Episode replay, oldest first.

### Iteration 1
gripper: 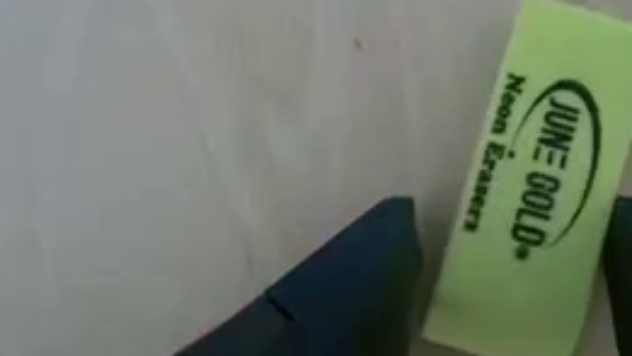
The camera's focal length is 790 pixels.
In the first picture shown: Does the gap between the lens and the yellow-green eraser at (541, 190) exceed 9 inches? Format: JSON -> {"value": false}

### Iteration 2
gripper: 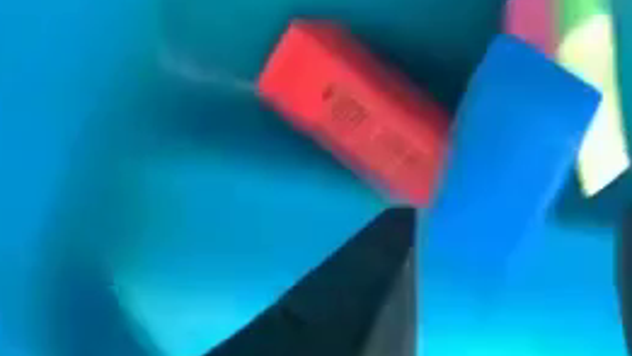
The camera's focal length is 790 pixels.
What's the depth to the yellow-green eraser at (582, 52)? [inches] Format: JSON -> {"value_in": 4.8}
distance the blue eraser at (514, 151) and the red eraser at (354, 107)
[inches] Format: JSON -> {"value_in": 1.5}
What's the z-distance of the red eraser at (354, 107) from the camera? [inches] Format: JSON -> {"value_in": 5.9}
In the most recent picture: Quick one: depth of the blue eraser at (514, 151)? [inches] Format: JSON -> {"value_in": 4.8}

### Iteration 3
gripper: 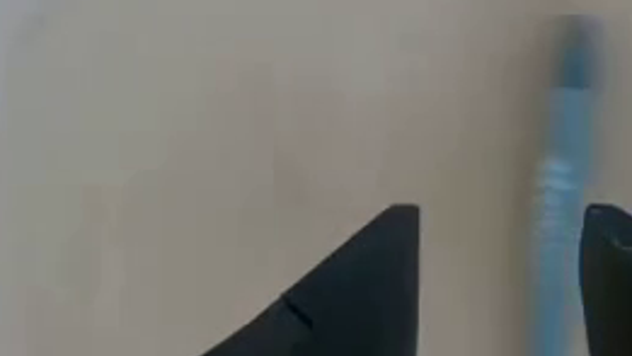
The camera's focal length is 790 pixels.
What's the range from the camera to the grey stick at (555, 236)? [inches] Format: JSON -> {"value_in": 6.2}
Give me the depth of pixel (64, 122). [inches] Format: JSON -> {"value_in": 7.0}

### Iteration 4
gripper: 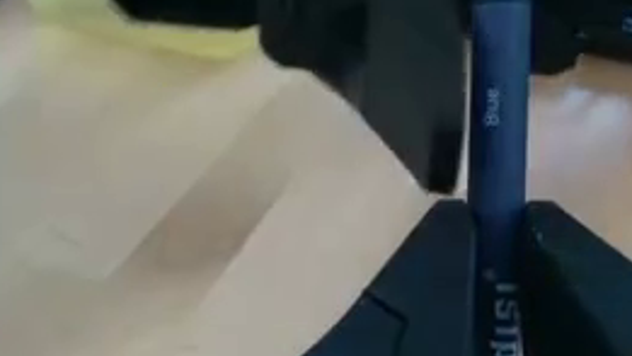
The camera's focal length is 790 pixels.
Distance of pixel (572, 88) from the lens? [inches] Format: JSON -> {"value_in": 20.6}
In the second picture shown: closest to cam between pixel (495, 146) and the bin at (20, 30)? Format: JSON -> {"value": "bin at (20, 30)"}
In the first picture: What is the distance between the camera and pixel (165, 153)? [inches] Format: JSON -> {"value_in": 4.6}
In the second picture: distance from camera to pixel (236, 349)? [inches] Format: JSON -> {"value_in": 2.7}
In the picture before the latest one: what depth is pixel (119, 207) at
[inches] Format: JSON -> {"value_in": 7.0}
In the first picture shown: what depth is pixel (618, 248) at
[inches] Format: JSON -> {"value_in": 3.7}
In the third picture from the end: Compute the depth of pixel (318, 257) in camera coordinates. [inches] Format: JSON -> {"value_in": 6.2}
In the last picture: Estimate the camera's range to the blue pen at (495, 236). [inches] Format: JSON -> {"value_in": 4.0}
